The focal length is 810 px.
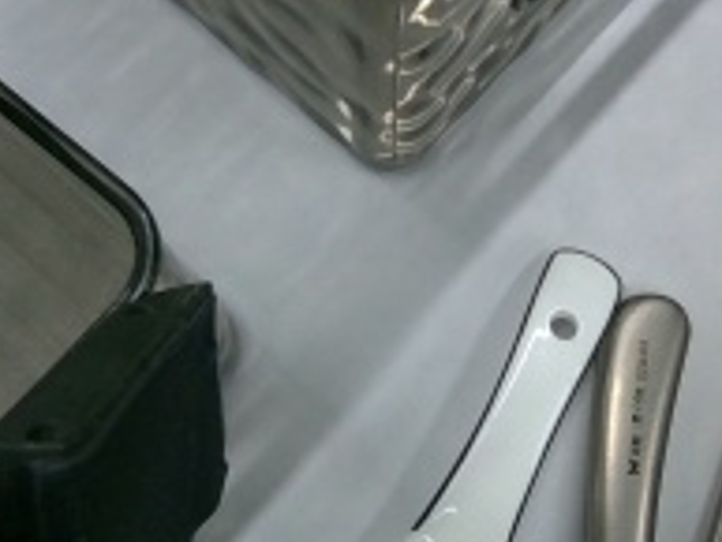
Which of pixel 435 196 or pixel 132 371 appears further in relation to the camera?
pixel 435 196

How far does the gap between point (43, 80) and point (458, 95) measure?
9.6 cm

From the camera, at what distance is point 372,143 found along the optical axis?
170mm

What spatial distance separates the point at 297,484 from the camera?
0.170 metres

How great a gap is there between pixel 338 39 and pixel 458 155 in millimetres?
59

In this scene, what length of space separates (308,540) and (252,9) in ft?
0.346

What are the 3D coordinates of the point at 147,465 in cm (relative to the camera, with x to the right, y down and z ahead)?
(-2.0, 1.8, 7.8)

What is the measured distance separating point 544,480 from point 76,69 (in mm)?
140

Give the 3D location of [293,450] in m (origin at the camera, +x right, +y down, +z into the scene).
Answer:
(-0.014, 0.038, 0.172)

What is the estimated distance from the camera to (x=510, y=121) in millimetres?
187

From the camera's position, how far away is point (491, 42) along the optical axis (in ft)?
0.527

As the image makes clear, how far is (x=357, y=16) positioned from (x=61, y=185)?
0.093 metres

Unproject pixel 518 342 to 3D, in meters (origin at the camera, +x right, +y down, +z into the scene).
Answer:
(0.034, 0.015, 0.173)

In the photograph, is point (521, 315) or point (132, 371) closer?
point (132, 371)

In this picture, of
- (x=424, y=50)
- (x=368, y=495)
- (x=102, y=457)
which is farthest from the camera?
(x=368, y=495)

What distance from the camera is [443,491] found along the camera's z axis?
168 millimetres

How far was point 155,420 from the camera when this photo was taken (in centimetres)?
7.9

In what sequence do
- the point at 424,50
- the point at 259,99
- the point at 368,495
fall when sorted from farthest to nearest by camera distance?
the point at 259,99 > the point at 368,495 > the point at 424,50

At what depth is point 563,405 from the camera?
0.554 feet

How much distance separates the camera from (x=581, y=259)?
17.7 centimetres

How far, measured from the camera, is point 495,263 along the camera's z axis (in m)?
0.180

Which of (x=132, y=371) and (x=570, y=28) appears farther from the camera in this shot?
(x=570, y=28)

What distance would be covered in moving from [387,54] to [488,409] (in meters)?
0.080
